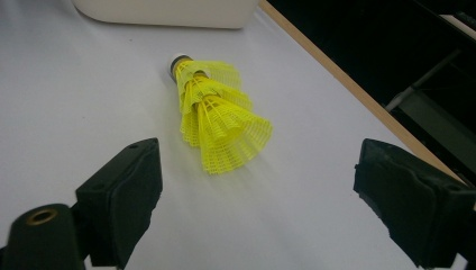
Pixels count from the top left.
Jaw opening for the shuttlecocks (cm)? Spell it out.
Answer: six centimetres
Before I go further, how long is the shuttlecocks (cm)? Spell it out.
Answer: twelve centimetres
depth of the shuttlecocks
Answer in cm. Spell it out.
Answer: eighteen centimetres
